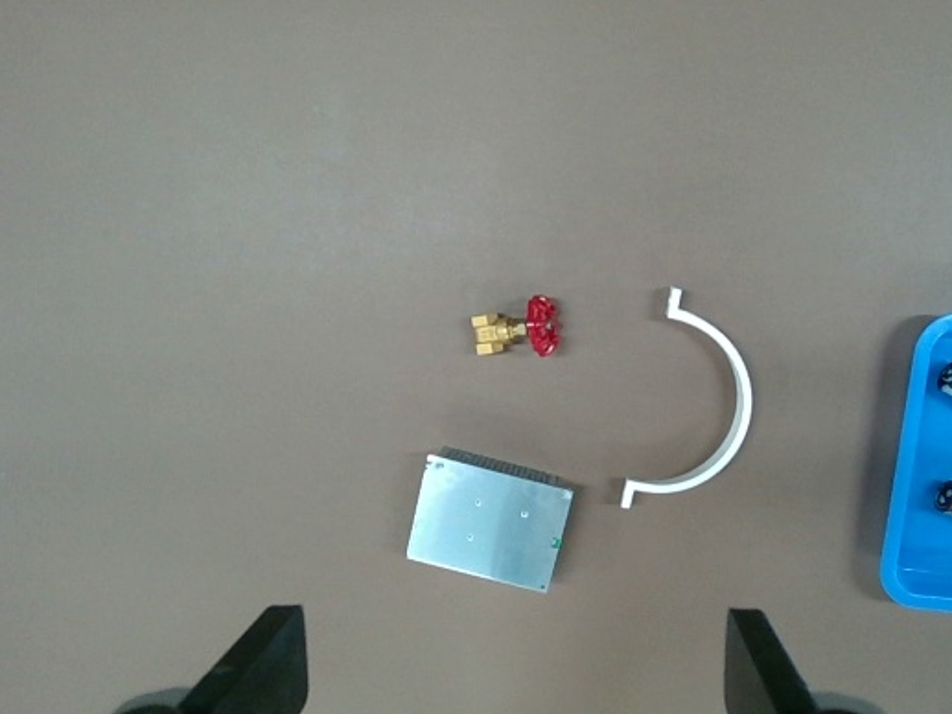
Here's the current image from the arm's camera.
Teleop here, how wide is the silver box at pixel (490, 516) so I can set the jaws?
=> 13.0 cm
